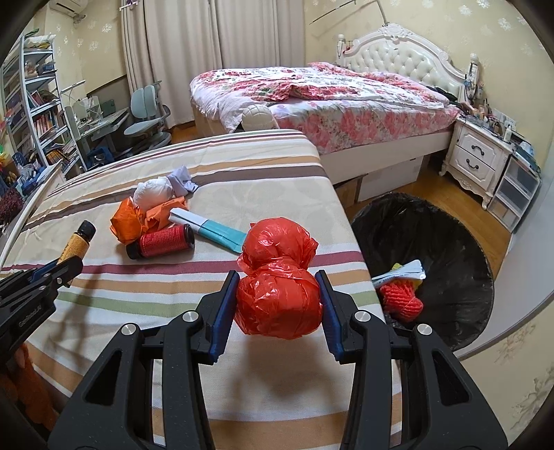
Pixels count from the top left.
The flowered bed at pixel (329, 90) is less than 97 centimeters from camera, true? Yes.
At what distance from the camera does the knotted red plastic bag at pixel (278, 291) appear? Use a full sentence. In this image, the depth of the knotted red plastic bag at pixel (278, 291) is roughly 9.2 centimeters.
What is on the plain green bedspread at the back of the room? The bedspread is pink-and-white floral, not plain green.
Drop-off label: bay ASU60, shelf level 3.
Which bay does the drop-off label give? The label gives bay ASU60.
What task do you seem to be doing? I seem to be clearing rubbish off the striped table and into the bin.
Distance of the red yarn ball at pixel (401, 300) from the lens? Use a full sentence. From the viewpoint of this photo, the red yarn ball at pixel (401, 300) is 27.3 centimeters away.
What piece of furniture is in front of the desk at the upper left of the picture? A grey-blue office chair.
